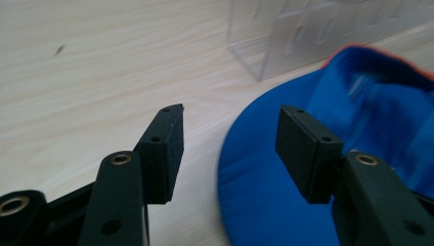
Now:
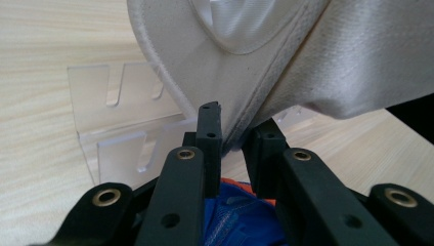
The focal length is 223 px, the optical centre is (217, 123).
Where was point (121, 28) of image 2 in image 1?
out of view
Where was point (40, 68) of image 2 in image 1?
[183, 10]
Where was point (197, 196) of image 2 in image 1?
on the gripper
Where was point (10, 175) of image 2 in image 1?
[198, 70]
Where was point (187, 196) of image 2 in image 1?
on the gripper
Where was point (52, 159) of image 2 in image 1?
[216, 61]
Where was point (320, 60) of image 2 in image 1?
out of view
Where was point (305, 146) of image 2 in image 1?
[420, 46]
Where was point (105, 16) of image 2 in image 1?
out of view
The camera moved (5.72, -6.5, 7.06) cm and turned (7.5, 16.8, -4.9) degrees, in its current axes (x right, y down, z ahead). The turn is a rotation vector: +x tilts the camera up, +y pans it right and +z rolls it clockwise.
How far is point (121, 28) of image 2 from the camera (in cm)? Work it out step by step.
Match in image 1: out of view, so can't triangulate
Estimated depth ≈ 32.3 cm
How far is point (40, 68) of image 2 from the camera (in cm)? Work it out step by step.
Match in image 1: (183, 10)
Lens distortion: small
Without the rotation = (183, 10) rotated by (-7.5, -16.8, 4.9) degrees = (124, 32)
Parallax in x = 124 - 40 = 84 px
Pixels from centre = 124 - 217 = -93 px
Depth = (focal length * move right - pixels from centre * move ahead) / parallax = (223 * 5.72 - (-93) * 7.06) / 84 = (1275.56 - (-656.58)) / 84 = 1932.14 / 84 = 23.0 cm
